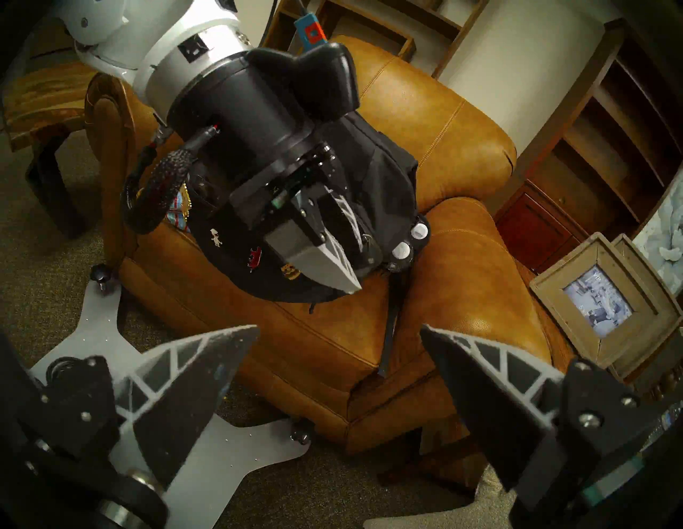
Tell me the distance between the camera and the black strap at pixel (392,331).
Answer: approx. 48.1 centimeters
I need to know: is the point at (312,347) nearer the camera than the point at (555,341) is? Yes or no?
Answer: yes
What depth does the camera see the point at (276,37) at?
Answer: approx. 157.0 centimeters
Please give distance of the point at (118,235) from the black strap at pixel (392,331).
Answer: approx. 65.2 centimeters
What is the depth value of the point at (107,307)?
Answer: approx. 61.1 centimeters
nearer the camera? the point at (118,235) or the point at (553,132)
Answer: the point at (118,235)
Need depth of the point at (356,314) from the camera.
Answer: approx. 46.4 centimeters
